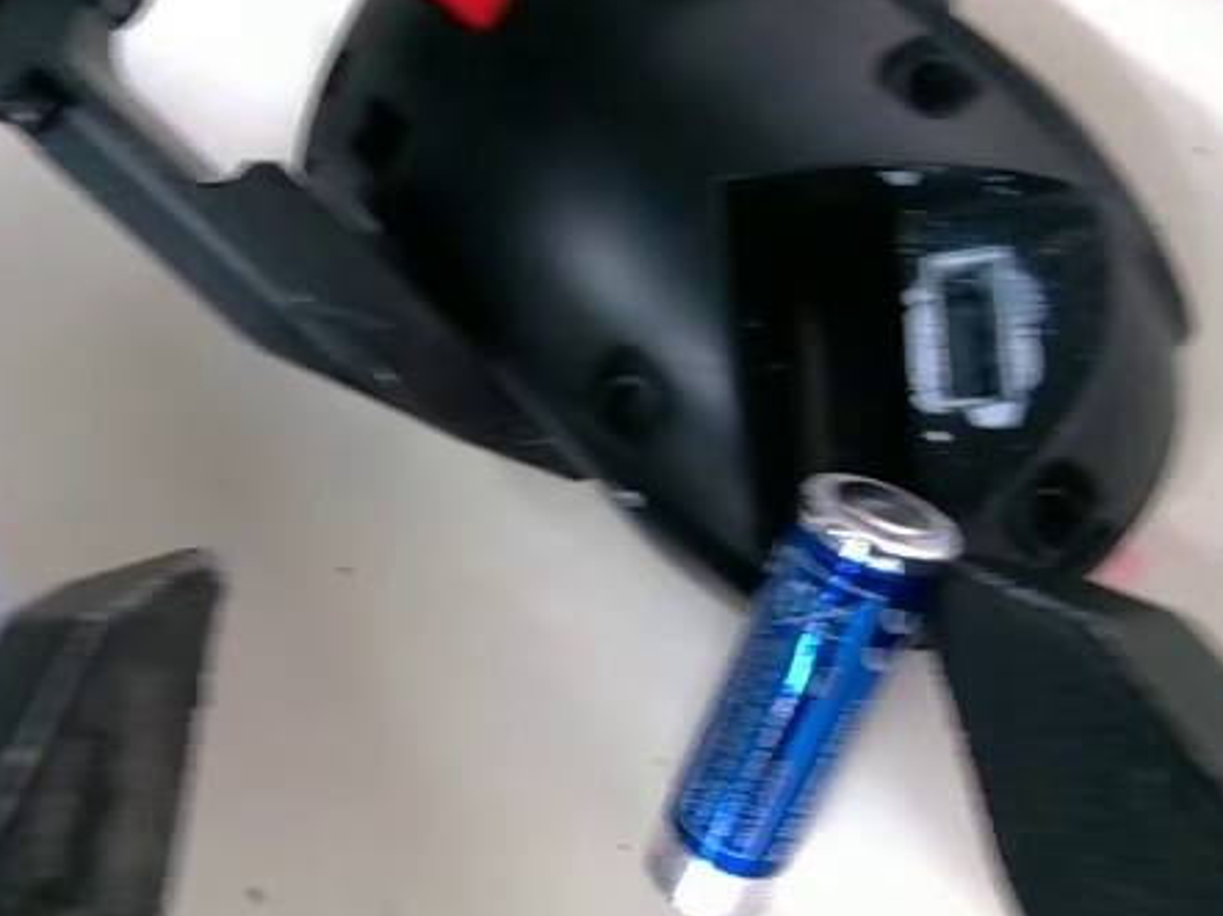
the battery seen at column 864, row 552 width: 1.2 centimetres
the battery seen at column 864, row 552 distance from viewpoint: 9.8 centimetres
